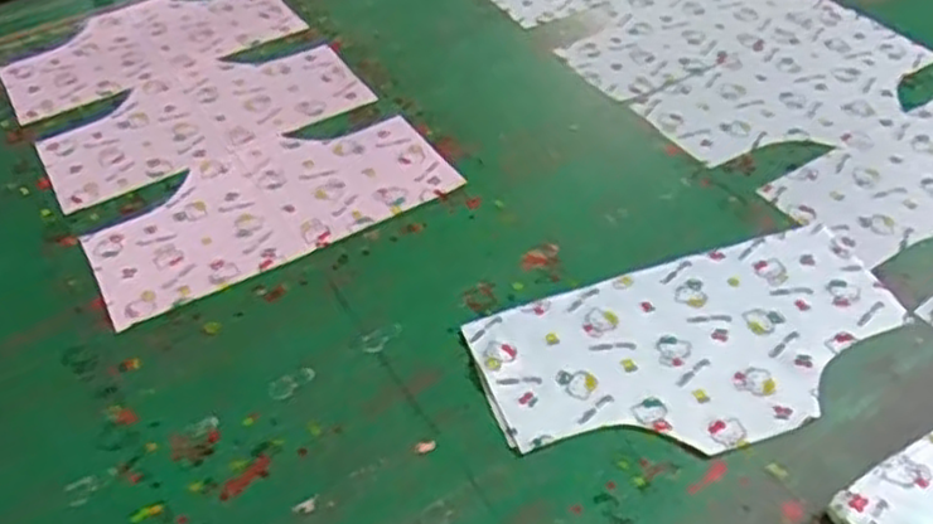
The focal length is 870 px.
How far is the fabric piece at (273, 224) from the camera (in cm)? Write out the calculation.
Edges: (93, 275), (424, 139)
Real size ≈ 32.2 cm
Apparent size = √((424 − 93)² + (275 − 139)²) = 358 px
Depth = focal length × real size ÷ apparent size = 870 × 32.2 ÷ 358 = 78.3 cm
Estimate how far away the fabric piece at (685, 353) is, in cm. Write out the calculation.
Edges: (493, 415), (895, 297)
Real size ≈ 31.3 cm
Apparent size = √((895 − 493)² + (415 − 297)²) = 419 px
Depth = focal length × real size ÷ apparent size = 870 × 31.3 ÷ 419 = 65.0 cm
